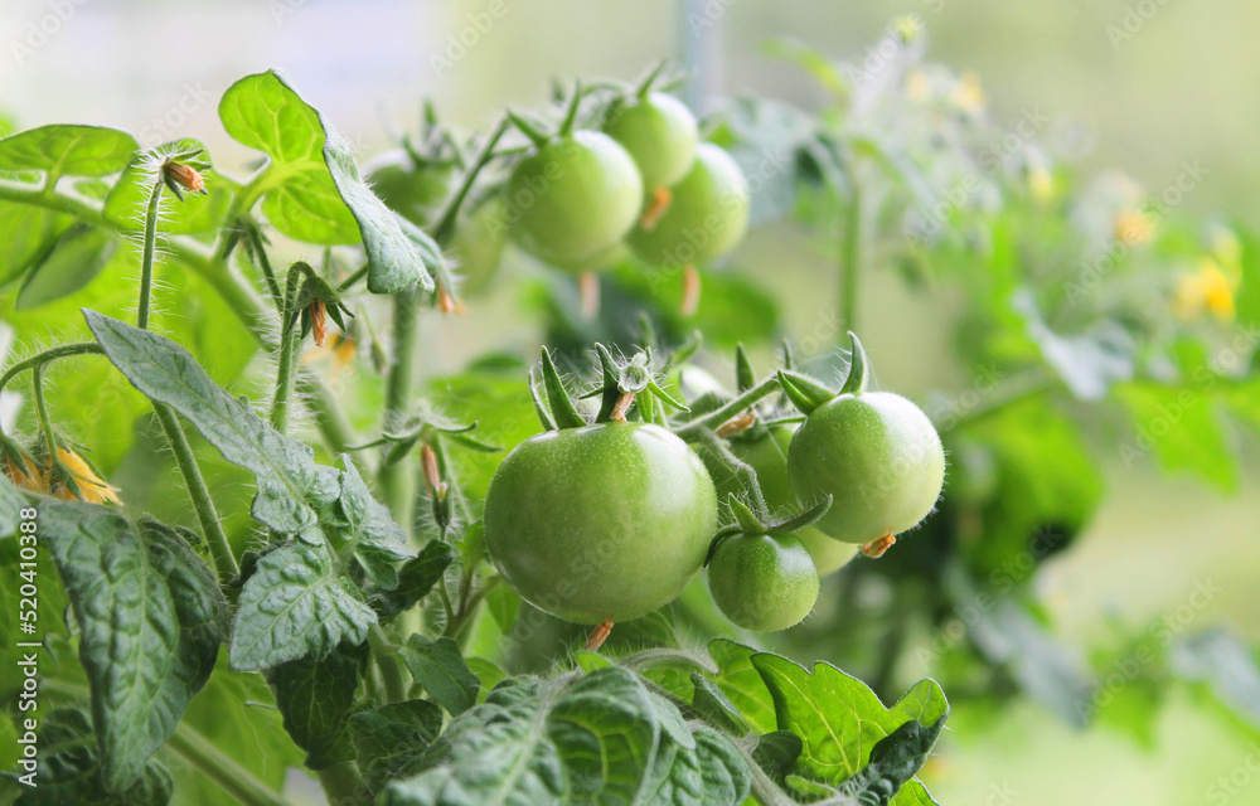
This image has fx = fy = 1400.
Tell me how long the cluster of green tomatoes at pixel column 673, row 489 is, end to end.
close to 8.3 centimetres
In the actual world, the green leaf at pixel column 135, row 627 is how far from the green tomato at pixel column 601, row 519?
Around 7.8 centimetres.
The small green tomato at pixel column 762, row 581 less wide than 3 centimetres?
Yep.
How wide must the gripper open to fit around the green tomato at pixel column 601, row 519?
Maybe 4.1 centimetres.
